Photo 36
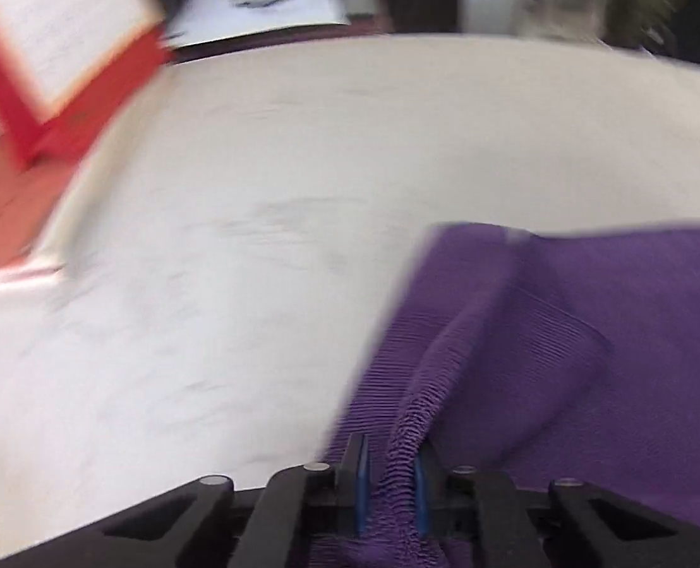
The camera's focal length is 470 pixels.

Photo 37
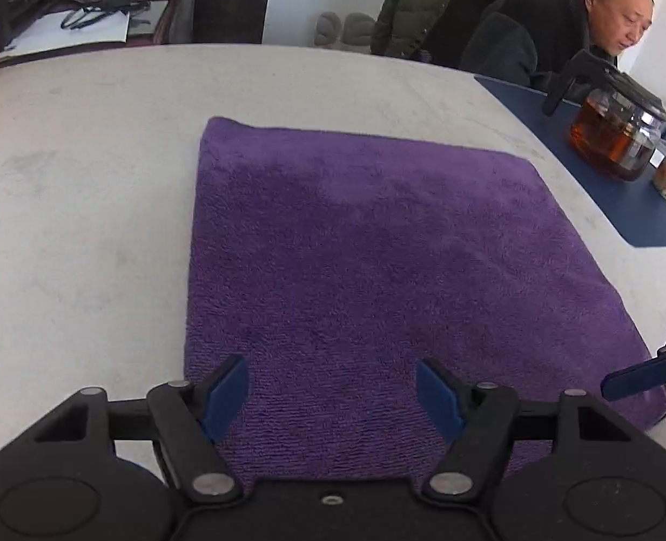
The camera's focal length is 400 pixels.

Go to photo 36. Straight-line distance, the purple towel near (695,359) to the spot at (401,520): 18 cm.
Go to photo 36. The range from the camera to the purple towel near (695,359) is 20 cm.
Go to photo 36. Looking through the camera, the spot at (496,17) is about 163 cm away.
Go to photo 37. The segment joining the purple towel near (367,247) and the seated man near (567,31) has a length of 92 cm.
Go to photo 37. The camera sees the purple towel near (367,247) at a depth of 26 cm.
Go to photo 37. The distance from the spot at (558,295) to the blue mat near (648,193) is 41 cm.
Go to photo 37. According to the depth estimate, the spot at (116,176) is 27 cm from the camera.
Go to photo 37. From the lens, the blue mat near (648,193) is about 48 cm away.
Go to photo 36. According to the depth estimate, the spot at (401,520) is 14 cm from the camera.
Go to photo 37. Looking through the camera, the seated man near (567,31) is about 73 cm away.
